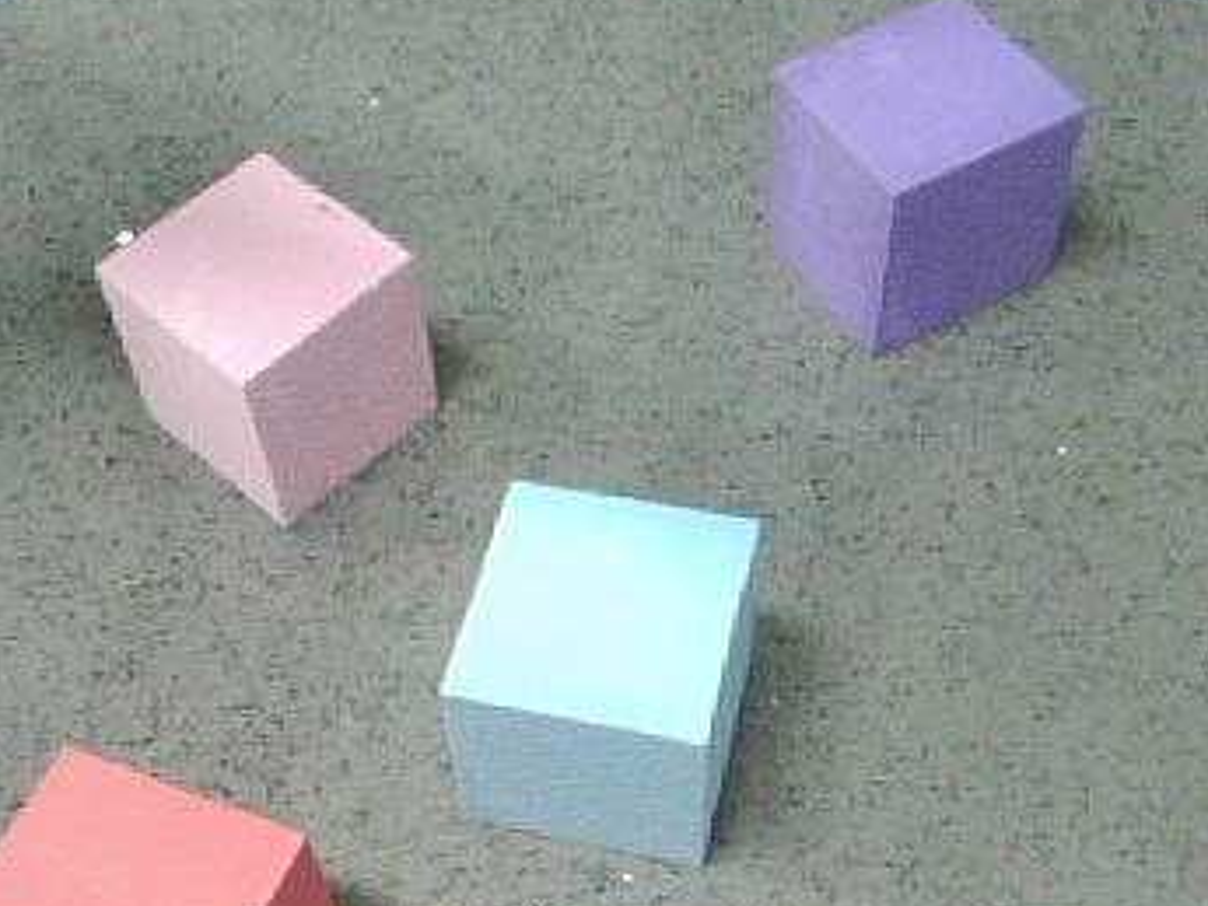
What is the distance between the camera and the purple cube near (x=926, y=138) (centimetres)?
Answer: 45.1cm
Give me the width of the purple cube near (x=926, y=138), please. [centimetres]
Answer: 9.0cm
